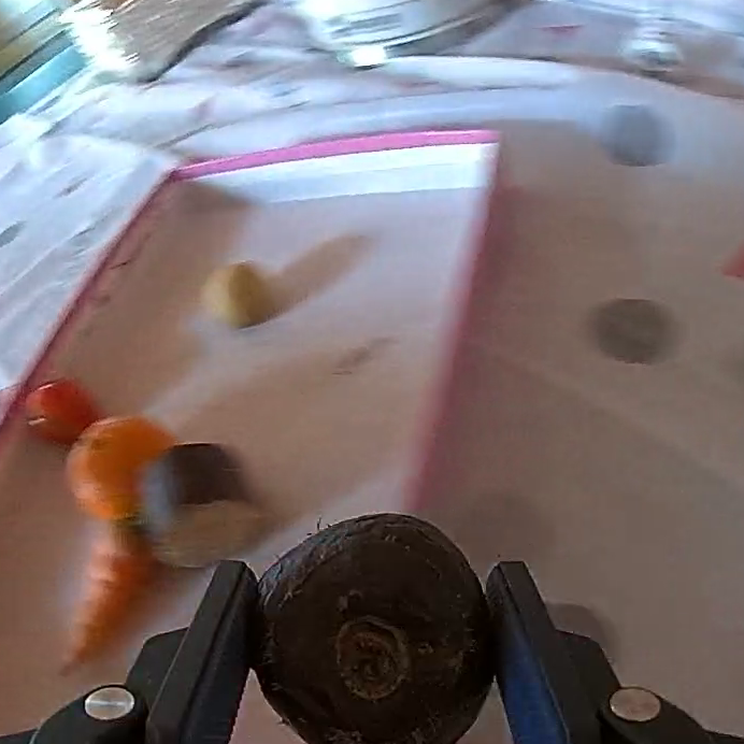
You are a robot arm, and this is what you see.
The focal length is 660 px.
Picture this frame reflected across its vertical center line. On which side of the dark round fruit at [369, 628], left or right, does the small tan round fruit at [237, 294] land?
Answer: Right
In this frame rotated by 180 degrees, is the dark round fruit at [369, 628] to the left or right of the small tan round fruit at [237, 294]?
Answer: Left
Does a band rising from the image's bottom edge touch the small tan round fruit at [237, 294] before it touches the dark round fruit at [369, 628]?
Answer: No
